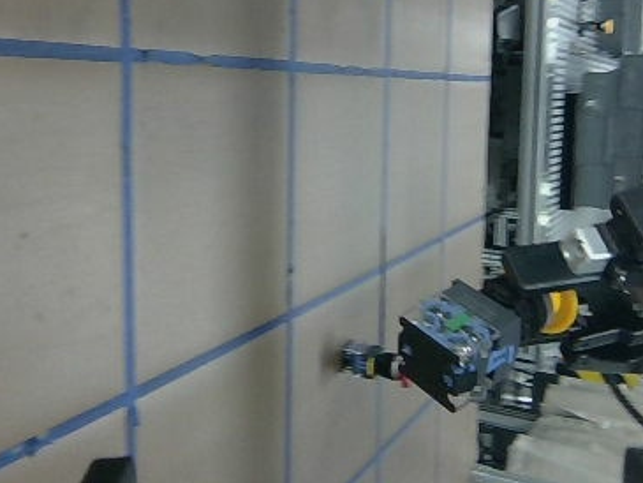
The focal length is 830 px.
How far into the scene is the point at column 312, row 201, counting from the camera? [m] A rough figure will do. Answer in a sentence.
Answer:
The estimated depth of the point at column 312, row 201 from the camera is 0.84 m.
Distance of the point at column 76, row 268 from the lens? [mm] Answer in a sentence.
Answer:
From where the picture was taken, the point at column 76, row 268 is about 537 mm away.
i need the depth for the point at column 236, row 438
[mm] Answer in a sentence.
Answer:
Measured from the camera, the point at column 236, row 438 is 765 mm away.
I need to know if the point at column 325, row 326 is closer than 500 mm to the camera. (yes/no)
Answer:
no
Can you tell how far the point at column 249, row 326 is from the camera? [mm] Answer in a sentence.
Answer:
From the viewpoint of this photo, the point at column 249, row 326 is 758 mm away.
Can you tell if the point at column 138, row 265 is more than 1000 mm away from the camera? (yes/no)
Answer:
no
